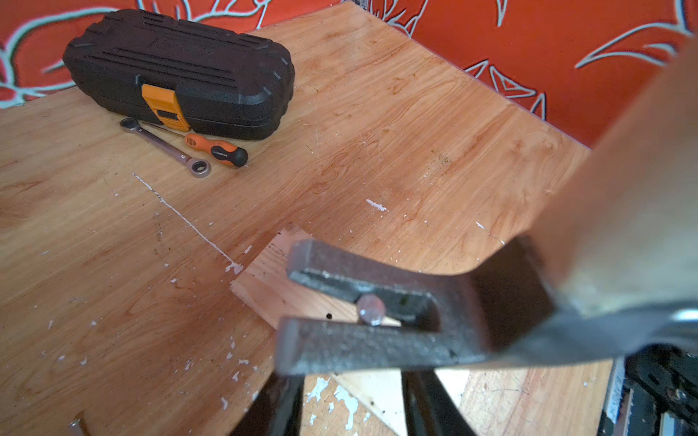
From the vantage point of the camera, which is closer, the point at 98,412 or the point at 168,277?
the point at 98,412

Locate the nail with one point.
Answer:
(371, 309)

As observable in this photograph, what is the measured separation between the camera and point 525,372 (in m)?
0.24

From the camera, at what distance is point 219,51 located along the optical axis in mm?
316

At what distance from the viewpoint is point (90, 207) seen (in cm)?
26.4

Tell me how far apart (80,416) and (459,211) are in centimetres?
40.3

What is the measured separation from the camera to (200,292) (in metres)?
0.24

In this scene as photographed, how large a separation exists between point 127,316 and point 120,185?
148 millimetres

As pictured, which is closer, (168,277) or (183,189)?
(168,277)

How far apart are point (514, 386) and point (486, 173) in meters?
0.26

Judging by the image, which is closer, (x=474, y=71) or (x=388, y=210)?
(x=388, y=210)

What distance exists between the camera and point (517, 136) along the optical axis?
42.6 cm

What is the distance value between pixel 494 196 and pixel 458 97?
0.21m

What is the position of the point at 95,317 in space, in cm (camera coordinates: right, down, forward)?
(-22.9, 8.8, 21.7)

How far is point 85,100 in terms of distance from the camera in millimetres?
336

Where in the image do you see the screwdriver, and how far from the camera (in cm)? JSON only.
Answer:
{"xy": [217, 149], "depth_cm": 29.7}

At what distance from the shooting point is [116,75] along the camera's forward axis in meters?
0.28

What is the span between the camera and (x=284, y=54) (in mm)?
334

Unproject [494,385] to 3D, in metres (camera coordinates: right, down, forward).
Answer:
(0.133, 0.155, 0.231)
